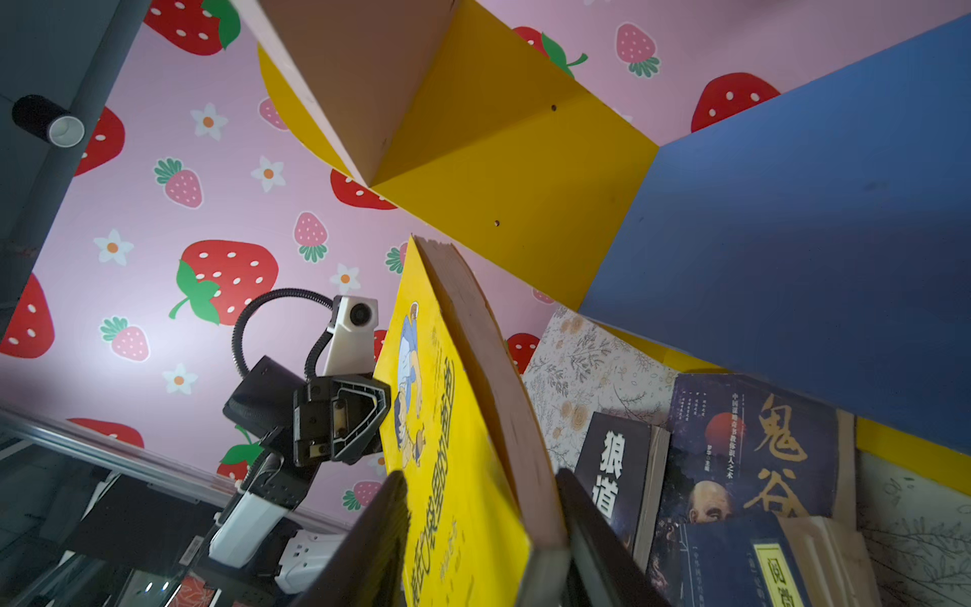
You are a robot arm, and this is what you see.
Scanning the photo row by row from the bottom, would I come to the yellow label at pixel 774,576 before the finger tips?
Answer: yes
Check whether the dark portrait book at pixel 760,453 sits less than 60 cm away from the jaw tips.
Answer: yes
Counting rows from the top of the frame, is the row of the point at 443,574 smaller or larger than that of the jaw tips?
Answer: larger
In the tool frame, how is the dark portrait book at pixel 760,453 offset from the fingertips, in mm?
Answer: right by 229 mm, down by 143 mm, forward by 128 mm
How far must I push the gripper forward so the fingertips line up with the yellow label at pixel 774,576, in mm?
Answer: approximately 50 mm
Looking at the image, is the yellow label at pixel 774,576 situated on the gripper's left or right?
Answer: right
